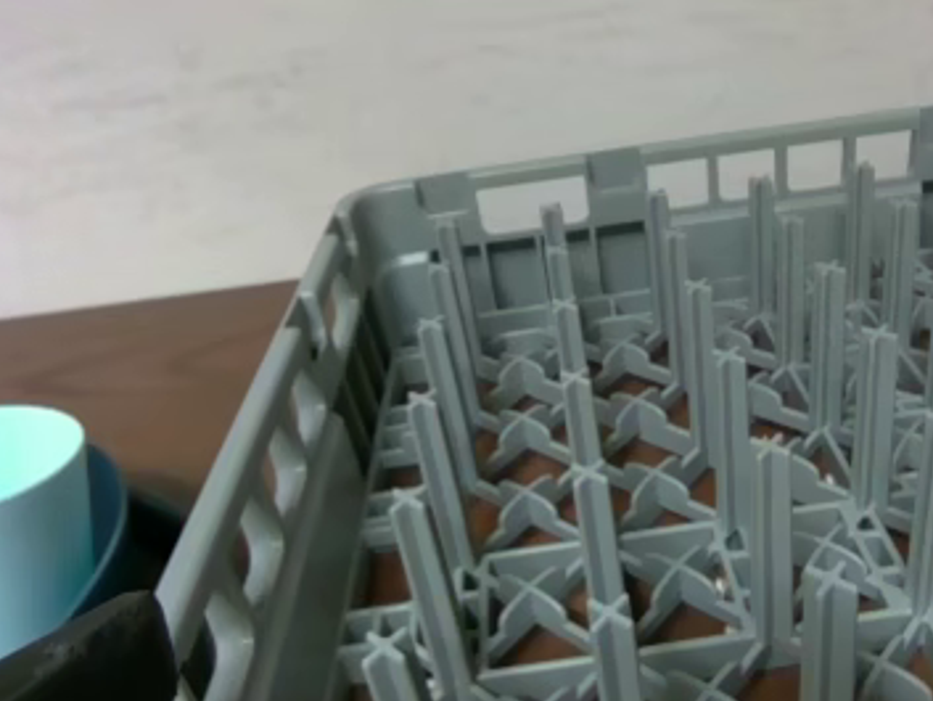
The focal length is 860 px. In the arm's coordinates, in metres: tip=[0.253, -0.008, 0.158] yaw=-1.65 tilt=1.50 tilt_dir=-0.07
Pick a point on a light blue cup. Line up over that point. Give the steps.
Light blue cup: pixel (6, 562)
Going straight down, the gripper lands: below the image
Gap right in the image ~ -0.199 m
Gap up in the image ~ 0.136 m
Image right, in the arm's axes = (cos(yaw), sin(yaw)) = (cos(-1.65), sin(-1.65)) = (-0.079, -0.997)
Image up, in the arm's axes = (-sin(yaw), cos(yaw)) = (0.997, -0.079)
Move = gap right * image right + gap up * image up = -0.199 * (-0.079, -0.997) + 0.136 * (0.997, -0.079) = (0.151, 0.188) m
New position = tip + move = (0.253, -0.008) + (0.151, 0.188) = (0.404, 0.180) m
Length of the move = sqrt(0.151**2 + 0.188**2) = 0.241 m
Lined up already (within 0.02 m)? 0.241 >= 0.02, so no
